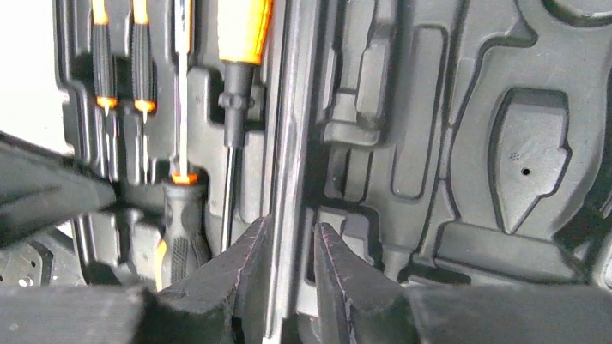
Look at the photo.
From which side of the photo should a sideways-moving cover start so that the screwdriver at column 245, row 25 stays visible longer than the tool kit at column 411, row 119, left or right?
=> right
Keeping the screwdriver at column 245, row 25 visible while masking the tool kit at column 411, row 119, from which side of the image should a card slide in: right or left?
=> right
If this image loads line by line from the bottom up, which of the screwdriver at column 245, row 25 or the tool kit at column 411, row 119 appears on screen first?
=> the tool kit
